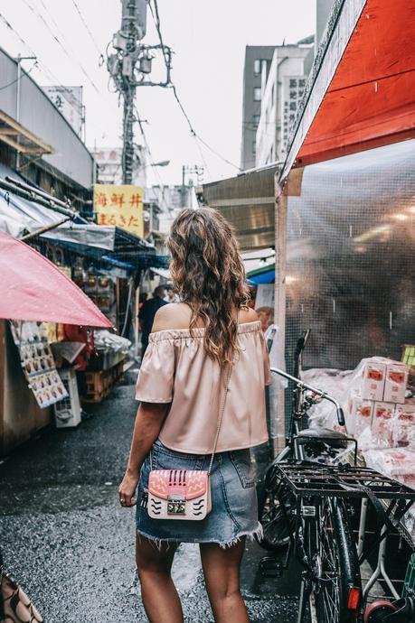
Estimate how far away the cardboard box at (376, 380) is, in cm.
423.4
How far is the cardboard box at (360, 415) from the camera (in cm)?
425.2
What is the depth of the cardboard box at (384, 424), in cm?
415.2
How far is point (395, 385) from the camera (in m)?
4.219
